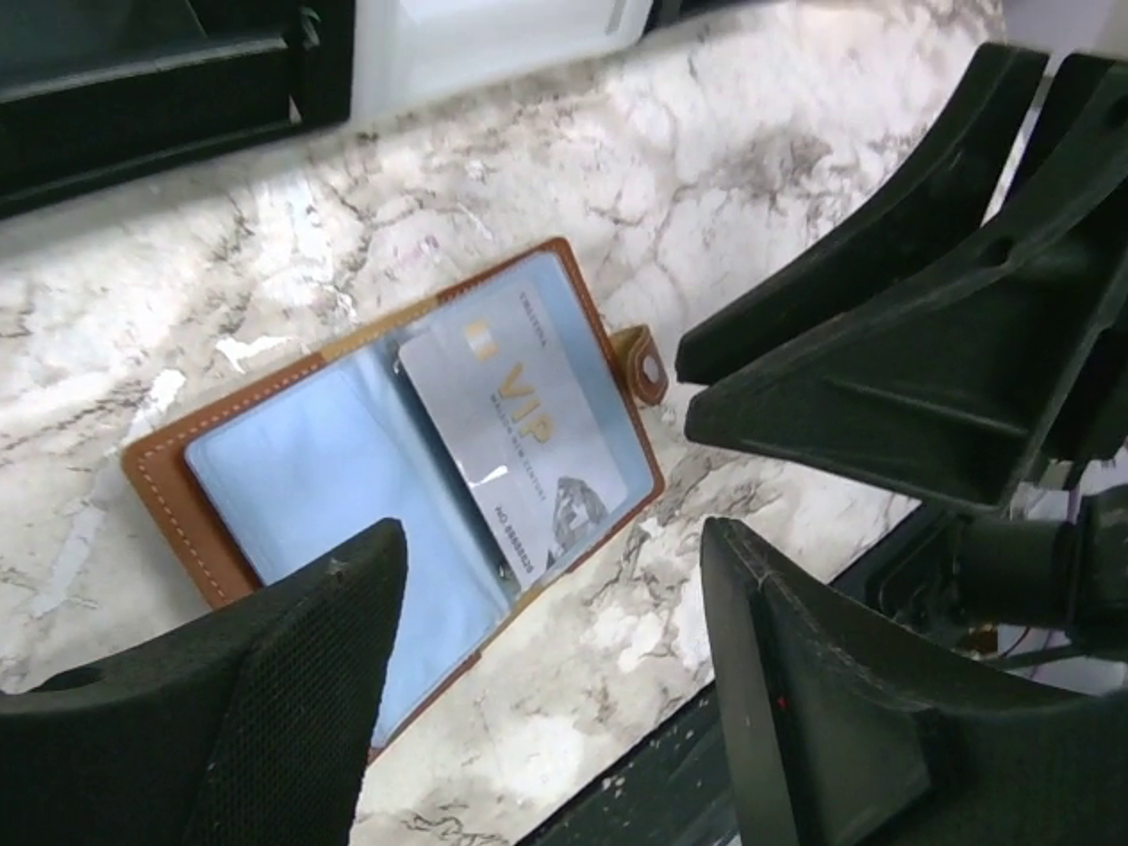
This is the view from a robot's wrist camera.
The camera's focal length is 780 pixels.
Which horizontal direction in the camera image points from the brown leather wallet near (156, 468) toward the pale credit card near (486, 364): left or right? right
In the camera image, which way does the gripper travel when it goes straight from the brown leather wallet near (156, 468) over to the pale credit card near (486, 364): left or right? right
